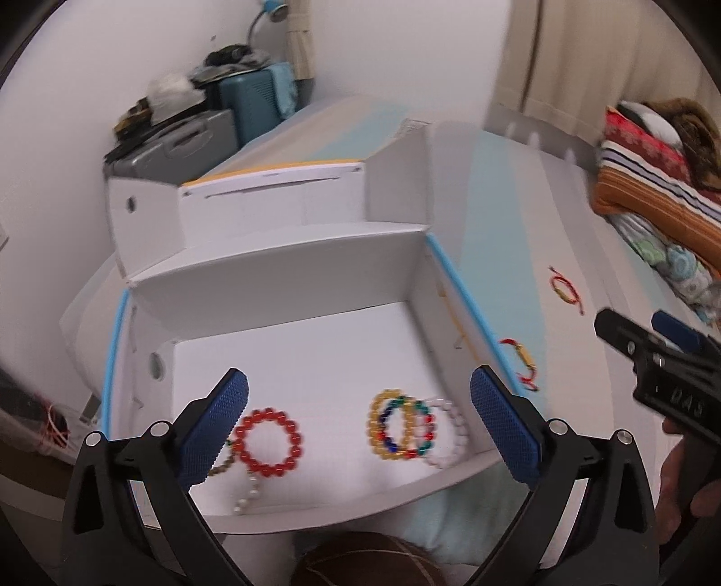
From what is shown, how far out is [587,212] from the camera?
666mm

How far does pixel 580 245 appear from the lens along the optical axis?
0.540 metres

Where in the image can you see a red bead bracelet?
(267, 442)

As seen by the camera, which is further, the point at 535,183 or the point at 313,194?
the point at 535,183

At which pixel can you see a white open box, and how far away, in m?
[289, 261], 0.274 m

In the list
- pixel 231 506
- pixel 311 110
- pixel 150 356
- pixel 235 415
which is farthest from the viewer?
pixel 311 110

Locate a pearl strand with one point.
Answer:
(252,493)

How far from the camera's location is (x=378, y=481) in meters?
0.232

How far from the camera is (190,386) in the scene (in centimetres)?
27.9

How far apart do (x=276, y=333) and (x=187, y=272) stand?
0.445ft

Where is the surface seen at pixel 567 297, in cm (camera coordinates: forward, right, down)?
(40.2, 38.5, 0.2)

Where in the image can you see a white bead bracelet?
[451,433]

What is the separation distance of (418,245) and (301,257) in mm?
130

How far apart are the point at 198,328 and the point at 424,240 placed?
0.961 feet

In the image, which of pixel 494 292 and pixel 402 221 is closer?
pixel 402 221

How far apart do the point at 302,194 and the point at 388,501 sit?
0.461 metres

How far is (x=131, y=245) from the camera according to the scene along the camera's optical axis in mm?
234

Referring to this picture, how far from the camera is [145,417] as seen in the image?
19.8 cm

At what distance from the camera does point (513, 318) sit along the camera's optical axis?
0.369 m

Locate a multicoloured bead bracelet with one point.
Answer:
(397, 424)

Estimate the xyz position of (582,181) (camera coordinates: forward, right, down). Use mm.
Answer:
(787, 931, -474)

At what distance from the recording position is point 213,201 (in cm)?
42.0
